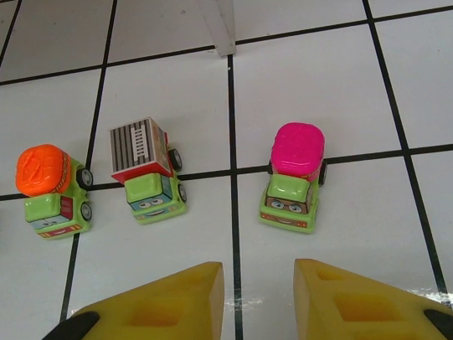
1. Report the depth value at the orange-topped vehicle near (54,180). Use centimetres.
~18.3 cm.
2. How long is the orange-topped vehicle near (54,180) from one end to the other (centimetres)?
~5.3 cm.
